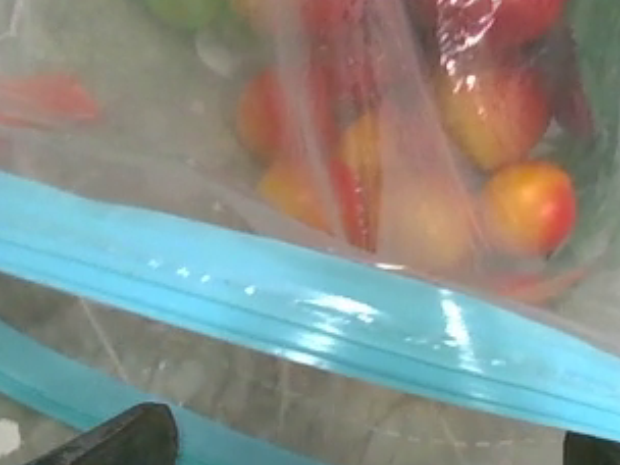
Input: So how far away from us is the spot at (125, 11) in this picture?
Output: About 202 millimeters
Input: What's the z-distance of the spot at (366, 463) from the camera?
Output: About 187 millimeters
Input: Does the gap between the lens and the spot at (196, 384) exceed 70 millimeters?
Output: Yep
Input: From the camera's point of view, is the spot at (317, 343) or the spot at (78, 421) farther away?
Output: The spot at (78, 421)
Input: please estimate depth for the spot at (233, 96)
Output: About 197 millimeters
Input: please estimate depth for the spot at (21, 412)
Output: About 151 millimeters
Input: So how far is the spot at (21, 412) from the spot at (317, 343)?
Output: About 68 millimeters
